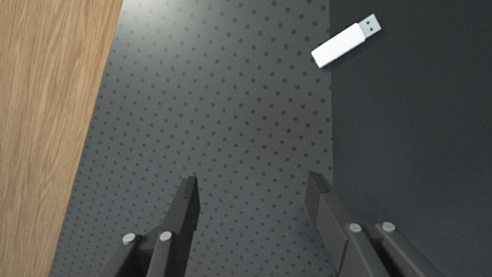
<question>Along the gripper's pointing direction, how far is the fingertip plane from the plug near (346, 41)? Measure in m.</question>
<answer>0.059 m.</answer>
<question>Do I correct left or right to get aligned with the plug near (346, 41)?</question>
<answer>Right.</answer>
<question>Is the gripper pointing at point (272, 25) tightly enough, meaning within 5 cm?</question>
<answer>No.</answer>
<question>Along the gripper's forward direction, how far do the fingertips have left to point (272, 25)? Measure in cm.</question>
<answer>8.2 cm.</answer>
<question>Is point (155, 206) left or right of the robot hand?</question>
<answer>Left.</answer>
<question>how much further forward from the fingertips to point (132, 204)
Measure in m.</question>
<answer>0.087 m.</answer>
